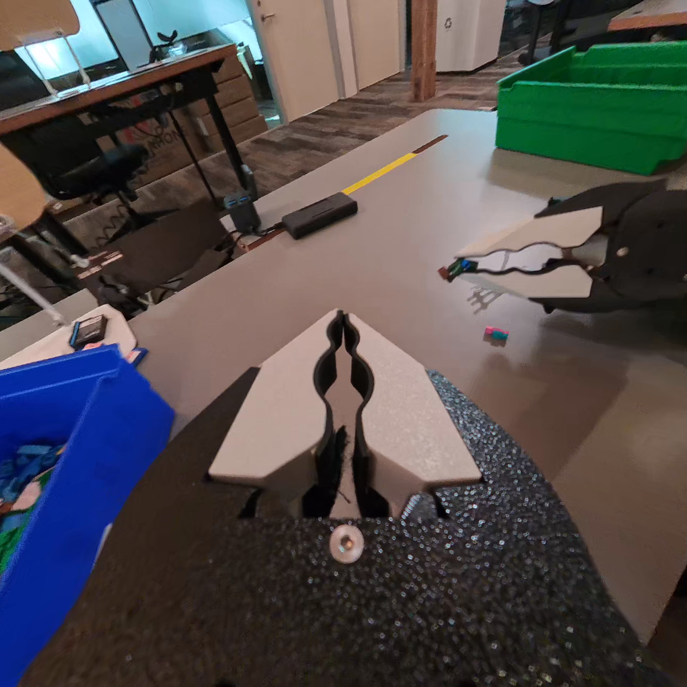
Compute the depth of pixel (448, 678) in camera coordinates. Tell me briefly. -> 0.04 m, roughly.
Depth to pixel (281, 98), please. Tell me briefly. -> 3.43 m or so.
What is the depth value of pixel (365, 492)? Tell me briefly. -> 0.23 m from the camera.
